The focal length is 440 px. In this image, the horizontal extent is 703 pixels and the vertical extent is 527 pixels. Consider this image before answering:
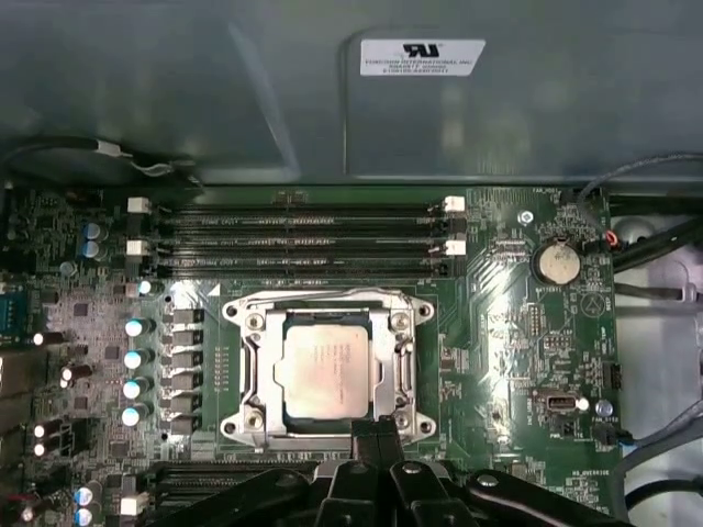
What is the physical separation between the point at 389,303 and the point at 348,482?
116 mm

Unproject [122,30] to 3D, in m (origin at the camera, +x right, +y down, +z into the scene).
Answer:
(-0.053, -0.056, 0.101)

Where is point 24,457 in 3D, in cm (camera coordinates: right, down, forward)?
(-15.4, 9.0, 20.5)

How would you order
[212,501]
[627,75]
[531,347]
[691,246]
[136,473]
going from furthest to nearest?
1. [691,246]
2. [531,347]
3. [136,473]
4. [627,75]
5. [212,501]

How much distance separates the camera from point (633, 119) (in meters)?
0.15

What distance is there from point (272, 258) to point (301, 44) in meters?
0.12

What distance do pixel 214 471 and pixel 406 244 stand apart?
0.14m

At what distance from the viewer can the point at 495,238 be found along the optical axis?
0.714ft

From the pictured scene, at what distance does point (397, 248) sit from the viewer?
213mm

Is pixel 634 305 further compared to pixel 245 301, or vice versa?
pixel 634 305

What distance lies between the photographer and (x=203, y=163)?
19.8cm

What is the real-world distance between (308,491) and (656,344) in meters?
0.21

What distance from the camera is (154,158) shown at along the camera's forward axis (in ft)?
0.63

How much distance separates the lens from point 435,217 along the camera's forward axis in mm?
212

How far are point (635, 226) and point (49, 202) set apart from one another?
30.6cm

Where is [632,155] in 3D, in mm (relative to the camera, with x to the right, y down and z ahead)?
(120, -48, 182)

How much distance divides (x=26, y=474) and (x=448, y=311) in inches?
8.49

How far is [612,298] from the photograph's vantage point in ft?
0.71

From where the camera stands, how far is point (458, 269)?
0.20m

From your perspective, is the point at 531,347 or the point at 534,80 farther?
the point at 531,347

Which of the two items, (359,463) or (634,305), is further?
(634,305)

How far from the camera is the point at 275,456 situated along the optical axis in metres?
0.21

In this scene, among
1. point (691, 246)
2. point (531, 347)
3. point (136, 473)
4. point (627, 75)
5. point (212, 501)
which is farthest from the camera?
point (691, 246)
